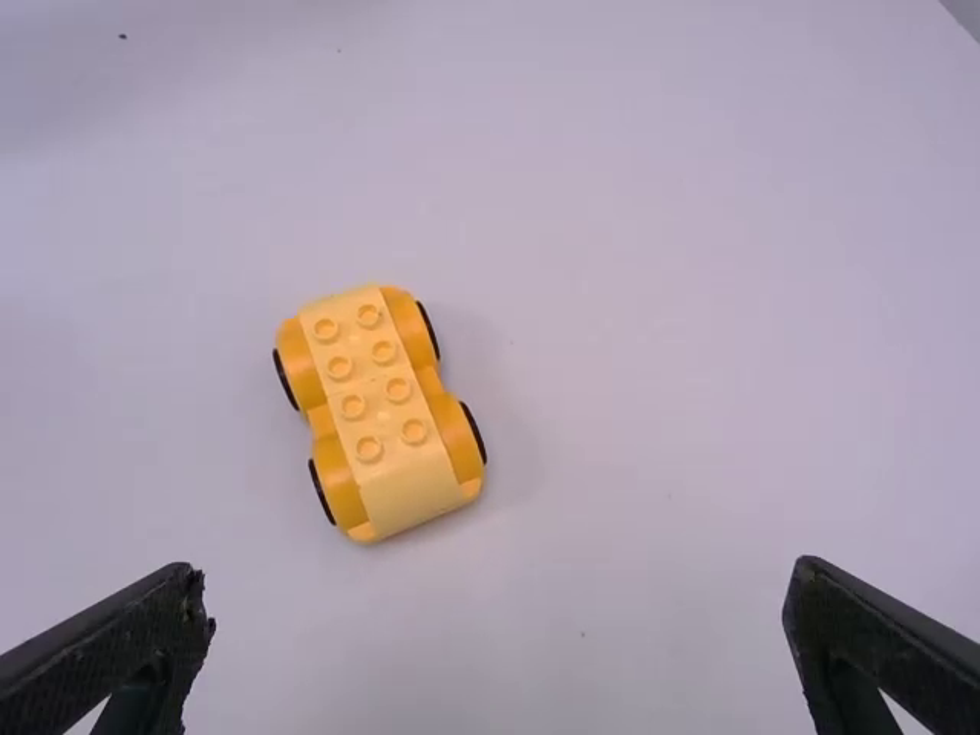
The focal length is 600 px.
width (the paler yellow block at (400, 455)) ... 50 millimeters
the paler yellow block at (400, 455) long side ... 88 millimeters
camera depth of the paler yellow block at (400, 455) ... 198 millimeters
